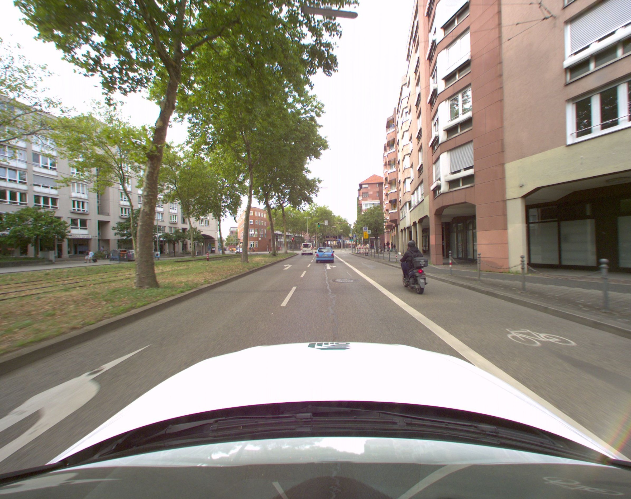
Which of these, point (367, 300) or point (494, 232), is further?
point (494, 232)

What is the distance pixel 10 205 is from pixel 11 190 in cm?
187

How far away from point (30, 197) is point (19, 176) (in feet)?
8.66

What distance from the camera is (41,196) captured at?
118ft

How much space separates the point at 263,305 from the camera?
6573 mm

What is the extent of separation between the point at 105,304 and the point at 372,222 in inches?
1374

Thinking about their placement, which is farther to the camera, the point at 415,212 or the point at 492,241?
the point at 415,212

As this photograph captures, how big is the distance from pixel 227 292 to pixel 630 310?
9863mm

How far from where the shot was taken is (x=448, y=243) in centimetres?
2195

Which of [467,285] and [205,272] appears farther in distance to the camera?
[205,272]

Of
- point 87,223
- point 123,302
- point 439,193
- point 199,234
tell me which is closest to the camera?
point 123,302

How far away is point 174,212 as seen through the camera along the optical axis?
2303 inches

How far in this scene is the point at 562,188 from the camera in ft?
32.6

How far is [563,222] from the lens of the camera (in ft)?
35.9

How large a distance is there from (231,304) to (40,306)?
4229 millimetres

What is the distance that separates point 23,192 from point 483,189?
5070cm

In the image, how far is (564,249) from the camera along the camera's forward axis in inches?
431

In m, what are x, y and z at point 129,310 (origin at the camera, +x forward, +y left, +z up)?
(5.84, 4.08, -1.31)

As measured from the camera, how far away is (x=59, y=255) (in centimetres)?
3994

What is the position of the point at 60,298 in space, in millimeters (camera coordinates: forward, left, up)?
(7202, 6842, -1299)

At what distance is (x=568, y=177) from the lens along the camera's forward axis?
8.61 meters

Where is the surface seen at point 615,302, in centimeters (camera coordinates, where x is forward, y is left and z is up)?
(544, -668, -116)

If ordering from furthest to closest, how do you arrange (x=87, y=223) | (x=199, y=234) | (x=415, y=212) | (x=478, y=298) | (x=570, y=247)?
(x=199, y=234), (x=87, y=223), (x=415, y=212), (x=570, y=247), (x=478, y=298)
